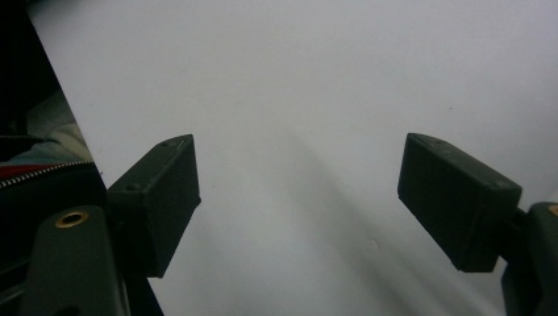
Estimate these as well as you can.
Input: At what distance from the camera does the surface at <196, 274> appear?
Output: 5.8 inches
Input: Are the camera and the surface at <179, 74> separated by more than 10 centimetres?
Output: Yes
